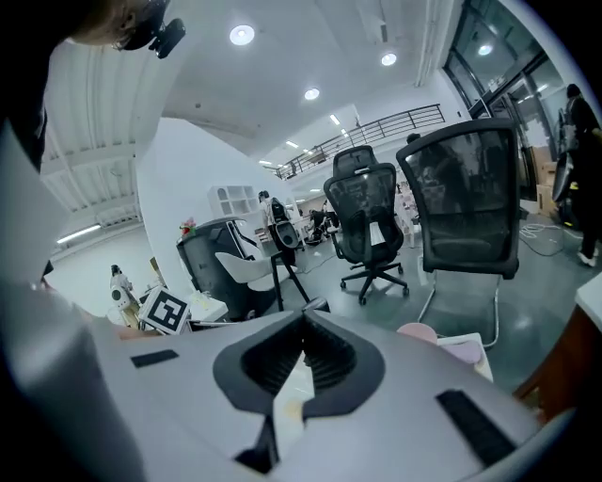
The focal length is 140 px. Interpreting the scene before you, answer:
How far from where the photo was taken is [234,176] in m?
2.926

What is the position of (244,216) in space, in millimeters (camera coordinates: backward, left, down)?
(-2797, 1248, -509)

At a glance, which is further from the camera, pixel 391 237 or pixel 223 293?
pixel 223 293

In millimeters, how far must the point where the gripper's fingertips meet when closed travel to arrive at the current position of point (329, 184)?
925

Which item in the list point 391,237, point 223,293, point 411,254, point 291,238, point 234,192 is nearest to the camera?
point 391,237

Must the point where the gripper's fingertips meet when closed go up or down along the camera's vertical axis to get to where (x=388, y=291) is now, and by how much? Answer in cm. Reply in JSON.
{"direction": "down", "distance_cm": 38.8}

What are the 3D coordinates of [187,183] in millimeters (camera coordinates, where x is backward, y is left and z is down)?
(-1998, 2072, -1039)

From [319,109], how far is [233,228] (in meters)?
6.468

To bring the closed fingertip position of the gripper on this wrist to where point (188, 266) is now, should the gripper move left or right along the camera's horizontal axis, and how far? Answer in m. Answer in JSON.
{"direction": "left", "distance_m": 1.233}

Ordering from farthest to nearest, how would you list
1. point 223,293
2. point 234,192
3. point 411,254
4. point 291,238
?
point 234,192
point 291,238
point 411,254
point 223,293

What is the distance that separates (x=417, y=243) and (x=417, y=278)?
948 millimetres

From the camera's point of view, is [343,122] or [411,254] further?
[343,122]

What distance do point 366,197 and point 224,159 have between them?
3.322m

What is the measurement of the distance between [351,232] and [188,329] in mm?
1055

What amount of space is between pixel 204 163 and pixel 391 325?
146.95 inches

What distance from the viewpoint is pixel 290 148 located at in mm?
6112

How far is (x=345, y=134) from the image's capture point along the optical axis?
4.942m

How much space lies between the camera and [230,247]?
1277mm

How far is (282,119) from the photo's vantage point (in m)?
5.054

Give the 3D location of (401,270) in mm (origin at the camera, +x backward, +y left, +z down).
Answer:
(-1281, -1005, 303)

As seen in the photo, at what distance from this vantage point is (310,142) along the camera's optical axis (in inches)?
228.16

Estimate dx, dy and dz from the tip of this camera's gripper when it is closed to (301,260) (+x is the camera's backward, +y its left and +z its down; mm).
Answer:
(-2824, 44, 343)

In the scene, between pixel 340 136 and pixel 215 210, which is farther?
pixel 340 136

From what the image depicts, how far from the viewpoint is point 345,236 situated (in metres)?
1.062

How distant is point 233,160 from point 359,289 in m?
3.745

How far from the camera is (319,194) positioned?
635.2cm

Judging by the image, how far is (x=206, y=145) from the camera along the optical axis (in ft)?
7.845
